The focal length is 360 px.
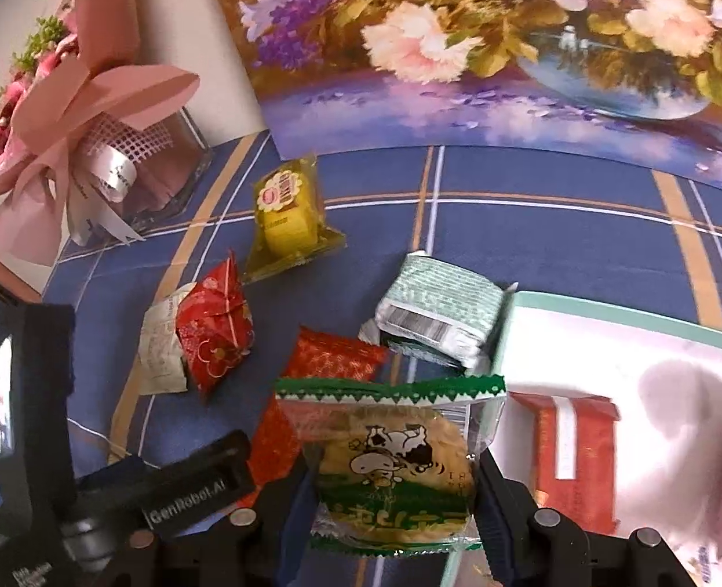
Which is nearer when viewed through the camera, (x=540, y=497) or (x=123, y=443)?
(x=540, y=497)

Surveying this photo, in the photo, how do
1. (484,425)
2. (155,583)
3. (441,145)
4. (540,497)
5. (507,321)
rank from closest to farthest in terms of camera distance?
1. (155,583)
2. (484,425)
3. (540,497)
4. (507,321)
5. (441,145)

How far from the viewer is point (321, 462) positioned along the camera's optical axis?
92 millimetres

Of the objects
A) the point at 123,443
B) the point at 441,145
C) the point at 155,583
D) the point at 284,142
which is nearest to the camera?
the point at 155,583

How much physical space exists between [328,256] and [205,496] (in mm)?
183

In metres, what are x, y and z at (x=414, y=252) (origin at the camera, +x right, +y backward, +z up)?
(0.034, -0.228, 0.027)

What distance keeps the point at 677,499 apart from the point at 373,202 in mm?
291

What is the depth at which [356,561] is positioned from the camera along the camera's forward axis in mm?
149

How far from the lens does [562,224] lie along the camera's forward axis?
220 millimetres

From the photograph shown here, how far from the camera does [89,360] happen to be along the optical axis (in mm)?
300

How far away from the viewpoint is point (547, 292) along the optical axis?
19.8 cm

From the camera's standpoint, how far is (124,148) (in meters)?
0.242

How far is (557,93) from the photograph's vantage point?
22.0 centimetres

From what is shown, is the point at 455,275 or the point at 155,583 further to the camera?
the point at 455,275

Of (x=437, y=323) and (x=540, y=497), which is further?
(x=437, y=323)

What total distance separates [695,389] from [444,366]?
0.526 feet

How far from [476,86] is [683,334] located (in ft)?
0.758

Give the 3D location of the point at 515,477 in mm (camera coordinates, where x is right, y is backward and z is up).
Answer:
(77, -147, -89)

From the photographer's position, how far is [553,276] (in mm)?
202

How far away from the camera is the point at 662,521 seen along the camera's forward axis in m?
0.106

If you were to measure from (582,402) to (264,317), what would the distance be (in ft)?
0.682

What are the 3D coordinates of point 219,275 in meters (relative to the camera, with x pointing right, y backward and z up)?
(-0.092, -0.219, 0.014)

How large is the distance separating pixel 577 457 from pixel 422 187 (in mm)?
219
